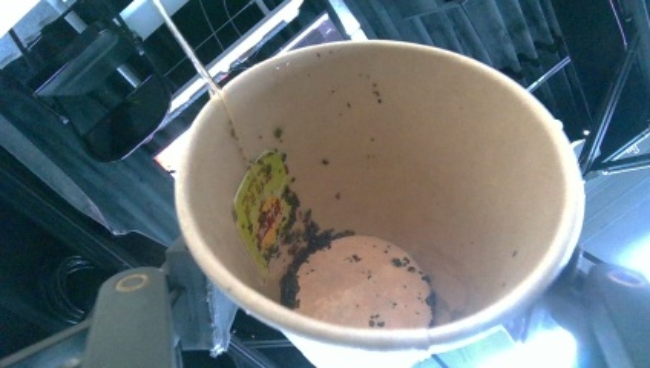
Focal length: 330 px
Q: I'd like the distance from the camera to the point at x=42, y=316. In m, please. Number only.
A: 1.17
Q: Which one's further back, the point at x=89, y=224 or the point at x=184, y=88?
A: point at x=184, y=88
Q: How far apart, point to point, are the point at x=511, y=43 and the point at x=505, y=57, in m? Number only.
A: 0.09
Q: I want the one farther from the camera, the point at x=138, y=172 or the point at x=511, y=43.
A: point at x=511, y=43
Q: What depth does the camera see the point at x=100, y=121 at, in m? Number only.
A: 1.44
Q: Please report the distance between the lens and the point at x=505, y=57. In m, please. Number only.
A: 2.15
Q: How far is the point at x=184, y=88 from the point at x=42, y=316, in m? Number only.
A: 0.99
